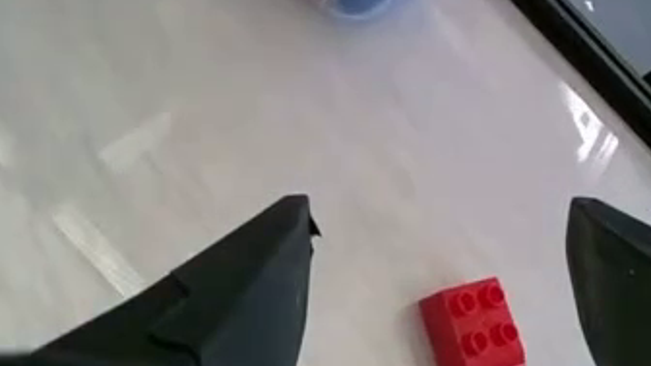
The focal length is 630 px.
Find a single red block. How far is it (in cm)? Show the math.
Pixel: (467, 341)
Edge pixels: (434, 357), (516, 328)
Span in the image = √((516 − 434)² + (357 − 328)²) = 87 px
Actual span ≈ 3.7 cm
Depth = focal length × actual span / span in the image = 630 × 3.7 / 87 = 26.8 cm
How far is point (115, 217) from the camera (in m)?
0.237
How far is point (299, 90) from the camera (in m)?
0.306
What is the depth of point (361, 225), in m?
0.285
